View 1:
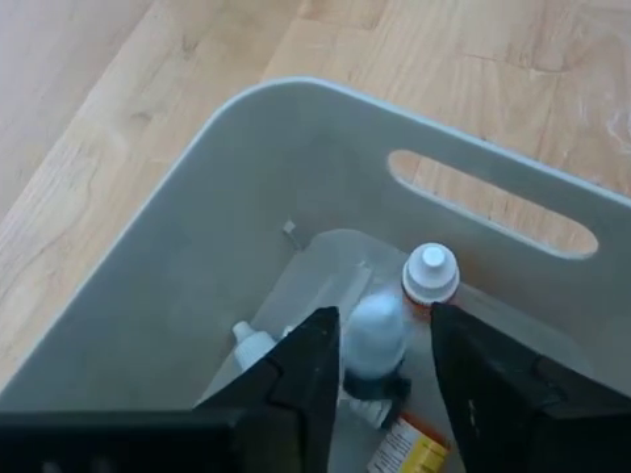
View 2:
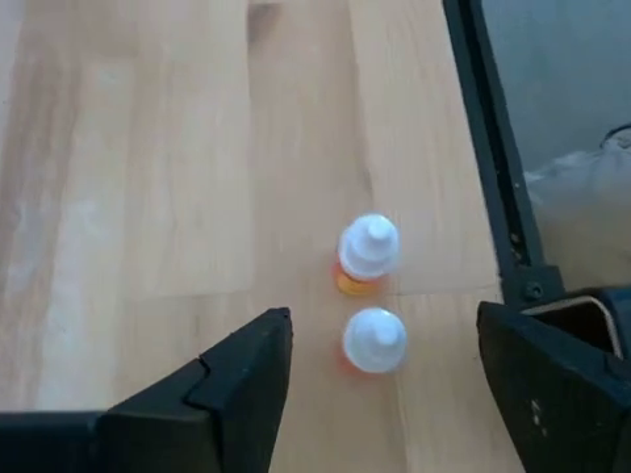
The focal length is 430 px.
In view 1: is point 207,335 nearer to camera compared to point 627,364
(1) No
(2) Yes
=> (1)
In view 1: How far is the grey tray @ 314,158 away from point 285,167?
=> 1.0 cm.
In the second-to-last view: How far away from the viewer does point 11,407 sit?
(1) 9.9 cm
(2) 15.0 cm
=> (1)
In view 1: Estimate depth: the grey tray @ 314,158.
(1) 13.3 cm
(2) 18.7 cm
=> (1)
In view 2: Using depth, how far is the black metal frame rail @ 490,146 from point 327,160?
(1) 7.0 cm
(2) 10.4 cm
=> (1)
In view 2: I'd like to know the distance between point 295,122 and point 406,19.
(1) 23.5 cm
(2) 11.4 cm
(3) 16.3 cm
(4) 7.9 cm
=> (4)
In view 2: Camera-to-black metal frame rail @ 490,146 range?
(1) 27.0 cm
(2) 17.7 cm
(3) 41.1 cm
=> (2)
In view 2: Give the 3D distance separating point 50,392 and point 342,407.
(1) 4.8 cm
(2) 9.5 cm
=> (2)
